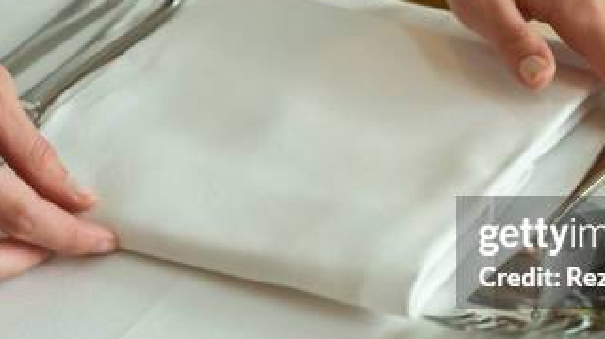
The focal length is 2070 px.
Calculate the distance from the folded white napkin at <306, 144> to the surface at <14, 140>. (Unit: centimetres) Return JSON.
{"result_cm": 12.9}
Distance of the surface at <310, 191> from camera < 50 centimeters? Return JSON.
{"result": false}
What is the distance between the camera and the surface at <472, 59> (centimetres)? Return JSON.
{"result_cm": 96.0}
